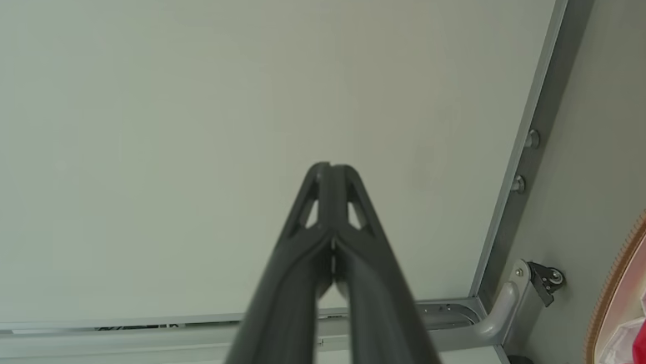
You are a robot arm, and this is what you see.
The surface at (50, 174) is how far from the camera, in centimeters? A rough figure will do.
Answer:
68 cm
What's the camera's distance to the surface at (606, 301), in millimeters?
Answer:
459 mm
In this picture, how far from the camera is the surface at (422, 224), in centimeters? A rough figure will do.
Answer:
83 cm
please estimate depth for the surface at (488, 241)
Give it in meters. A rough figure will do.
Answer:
0.88 m
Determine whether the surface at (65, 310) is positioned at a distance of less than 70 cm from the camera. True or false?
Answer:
False
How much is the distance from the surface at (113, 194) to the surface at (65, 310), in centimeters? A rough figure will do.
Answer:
34 cm
